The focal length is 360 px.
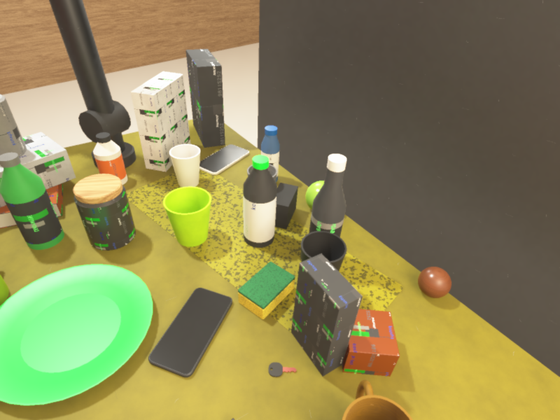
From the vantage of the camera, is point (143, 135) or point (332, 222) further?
point (143, 135)

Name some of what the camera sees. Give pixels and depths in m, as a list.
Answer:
- sponge [266, 290]: 0.618 m
- box [161, 118]: 0.883 m
- plate [70, 332]: 0.571 m
- cup [186, 166]: 0.854 m

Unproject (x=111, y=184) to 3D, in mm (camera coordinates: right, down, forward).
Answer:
(-314, -48, 674)

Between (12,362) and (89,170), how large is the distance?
1.779ft

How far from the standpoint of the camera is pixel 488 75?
679 millimetres

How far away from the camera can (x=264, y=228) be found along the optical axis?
2.354 ft

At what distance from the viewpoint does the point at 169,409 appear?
1.612 ft

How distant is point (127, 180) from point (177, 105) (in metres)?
0.237

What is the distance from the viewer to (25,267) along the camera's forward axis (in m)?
0.674

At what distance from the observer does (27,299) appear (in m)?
0.601

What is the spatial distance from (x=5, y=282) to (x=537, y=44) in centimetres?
99.6

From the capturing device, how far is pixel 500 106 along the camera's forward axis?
678 millimetres

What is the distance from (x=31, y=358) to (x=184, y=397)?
9.43 inches

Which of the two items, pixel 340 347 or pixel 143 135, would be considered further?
pixel 143 135

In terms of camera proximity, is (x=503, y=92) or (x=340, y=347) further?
(x=503, y=92)

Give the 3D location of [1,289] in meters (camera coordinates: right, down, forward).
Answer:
(-0.467, 0.133, 0.604)

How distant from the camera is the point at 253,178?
663mm

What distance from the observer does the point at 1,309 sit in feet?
1.892
